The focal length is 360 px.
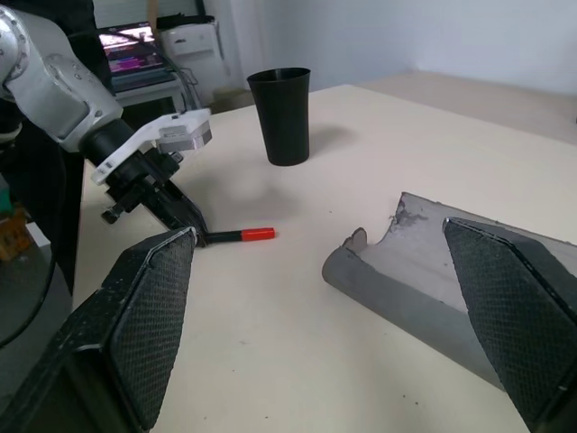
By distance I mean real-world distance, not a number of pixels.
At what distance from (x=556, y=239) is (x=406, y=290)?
0.471ft

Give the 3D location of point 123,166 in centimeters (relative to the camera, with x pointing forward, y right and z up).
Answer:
(30.2, -13.7, 4.3)

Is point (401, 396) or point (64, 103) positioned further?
point (64, 103)

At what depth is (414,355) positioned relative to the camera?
226mm

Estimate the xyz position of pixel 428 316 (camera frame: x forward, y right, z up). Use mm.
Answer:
(248, 101, -69)

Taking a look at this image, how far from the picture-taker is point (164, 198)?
0.329 m

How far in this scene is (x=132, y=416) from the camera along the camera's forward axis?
6.3cm

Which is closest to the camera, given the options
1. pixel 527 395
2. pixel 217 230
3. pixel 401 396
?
pixel 527 395

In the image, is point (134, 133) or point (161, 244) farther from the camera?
point (134, 133)

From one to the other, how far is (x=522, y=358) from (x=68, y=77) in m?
0.343

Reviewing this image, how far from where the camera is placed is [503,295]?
0.246 ft

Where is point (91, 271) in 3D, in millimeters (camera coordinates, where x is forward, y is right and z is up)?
(348, -189, -53)

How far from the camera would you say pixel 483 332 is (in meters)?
0.083

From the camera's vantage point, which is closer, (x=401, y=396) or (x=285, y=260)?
(x=401, y=396)

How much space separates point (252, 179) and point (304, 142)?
0.284 ft

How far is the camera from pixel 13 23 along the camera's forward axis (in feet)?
0.876

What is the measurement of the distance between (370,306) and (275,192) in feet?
0.684

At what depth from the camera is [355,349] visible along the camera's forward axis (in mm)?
236

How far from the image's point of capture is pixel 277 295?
0.286 m

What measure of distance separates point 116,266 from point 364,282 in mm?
232

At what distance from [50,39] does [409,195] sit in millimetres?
360

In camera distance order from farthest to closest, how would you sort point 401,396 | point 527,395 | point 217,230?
1. point 217,230
2. point 401,396
3. point 527,395

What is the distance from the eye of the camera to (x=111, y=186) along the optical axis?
0.315m
